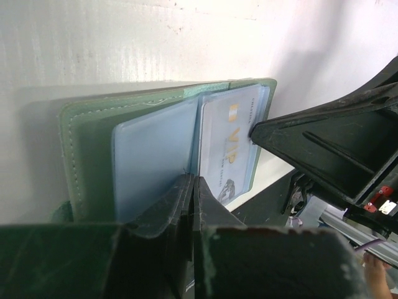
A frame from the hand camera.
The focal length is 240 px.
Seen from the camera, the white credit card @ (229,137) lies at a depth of 16.3 centimetres.
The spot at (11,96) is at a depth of 7.7 centimetres.
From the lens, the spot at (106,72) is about 9.5 centimetres away.
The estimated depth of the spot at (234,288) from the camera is 2.9 centimetres.
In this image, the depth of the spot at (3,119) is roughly 7.8 centimetres.
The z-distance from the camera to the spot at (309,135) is 16.2 centimetres.
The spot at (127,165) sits 11.5 centimetres from the camera.
